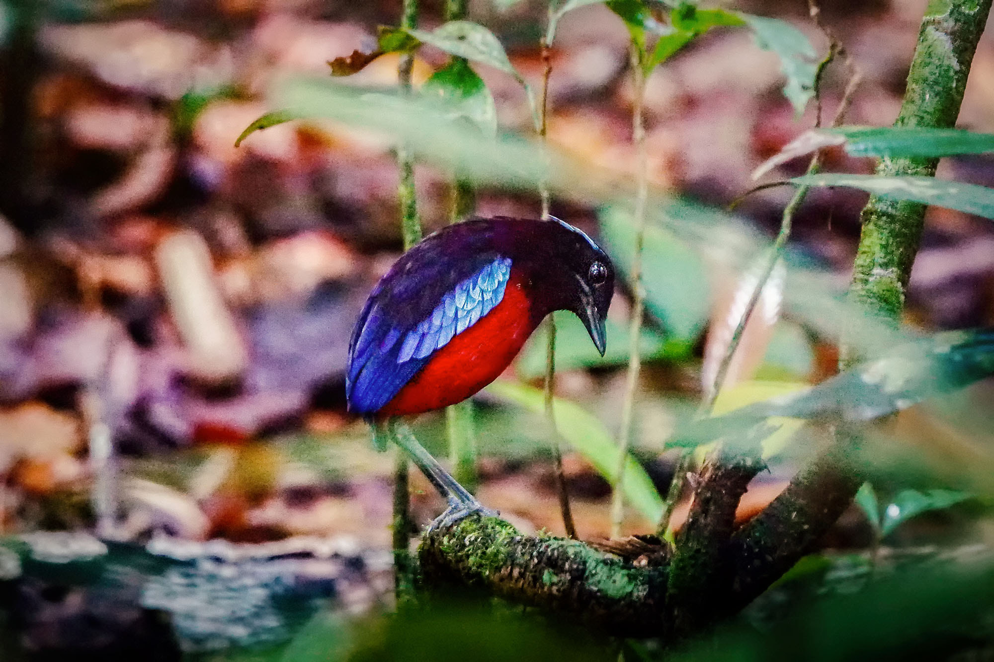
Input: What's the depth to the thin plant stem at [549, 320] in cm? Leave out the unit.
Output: 57.6
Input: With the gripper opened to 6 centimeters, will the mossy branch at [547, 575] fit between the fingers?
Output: yes
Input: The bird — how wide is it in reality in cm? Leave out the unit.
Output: 6.6
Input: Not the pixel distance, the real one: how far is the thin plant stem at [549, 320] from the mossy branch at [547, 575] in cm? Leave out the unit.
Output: 15.4
